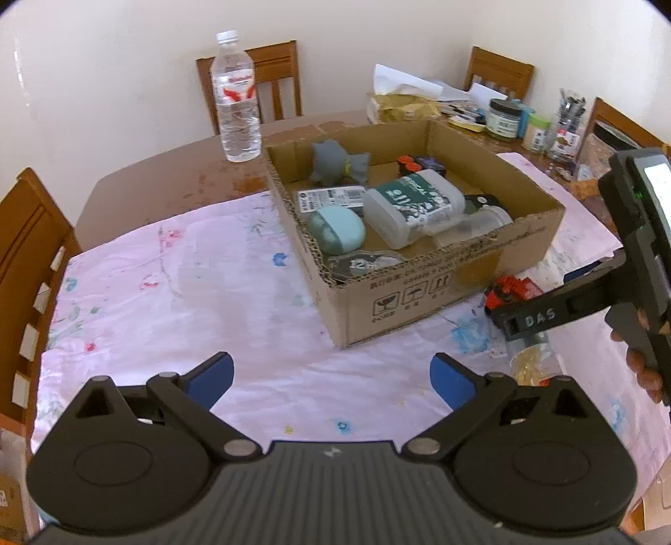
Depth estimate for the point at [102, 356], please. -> Approx. 232 mm
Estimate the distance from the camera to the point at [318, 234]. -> Approx. 283 mm
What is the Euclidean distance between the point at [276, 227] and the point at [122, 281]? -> Approx. 192 mm
